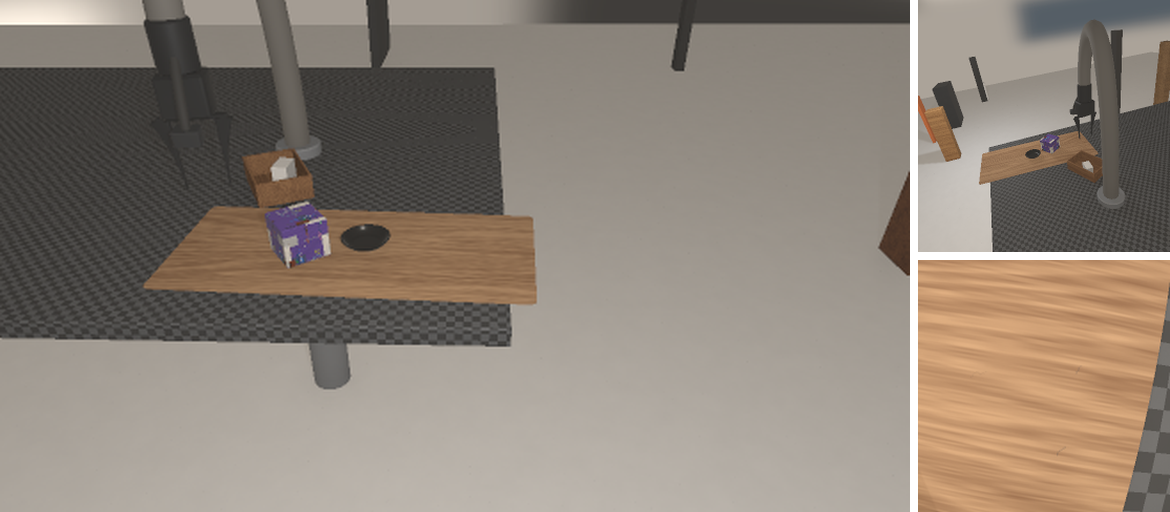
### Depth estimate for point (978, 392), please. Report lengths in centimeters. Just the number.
16.2

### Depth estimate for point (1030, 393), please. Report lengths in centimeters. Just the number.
16.2

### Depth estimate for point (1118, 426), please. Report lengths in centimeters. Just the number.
16.4

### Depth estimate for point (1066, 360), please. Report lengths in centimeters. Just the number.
16.1

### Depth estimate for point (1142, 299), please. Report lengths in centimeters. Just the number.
15.9

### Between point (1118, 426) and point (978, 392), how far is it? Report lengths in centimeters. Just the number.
6.8

